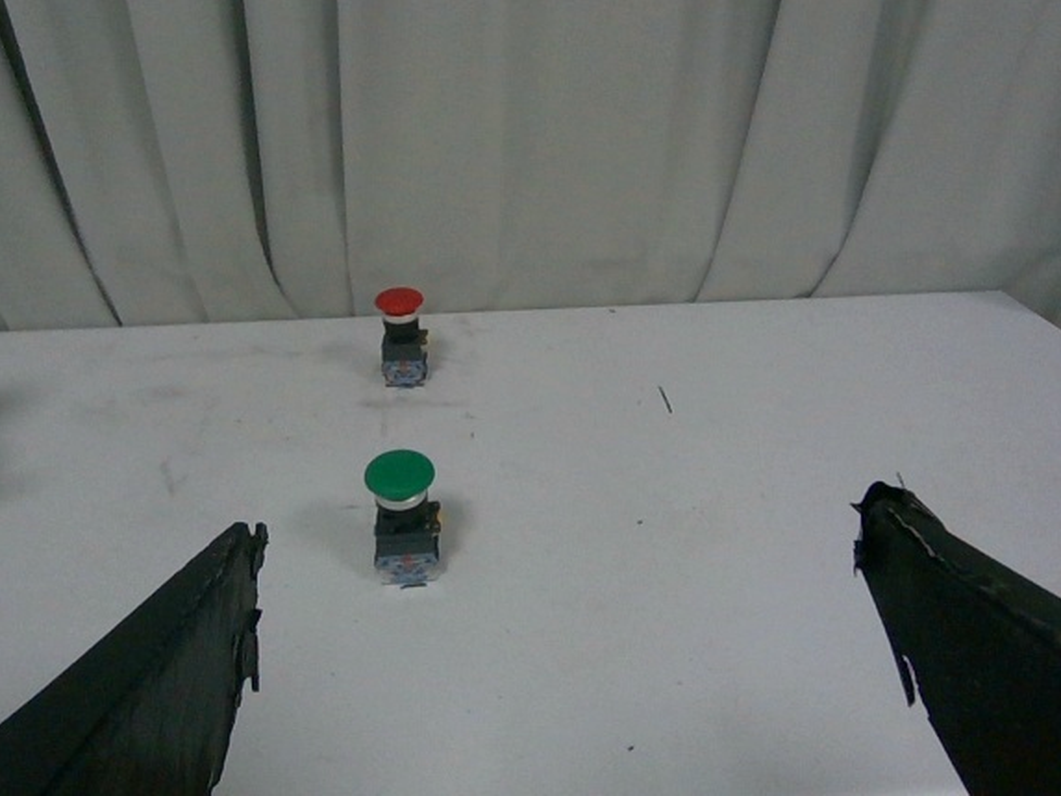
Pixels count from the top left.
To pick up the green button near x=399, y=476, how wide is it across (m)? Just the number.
0.039

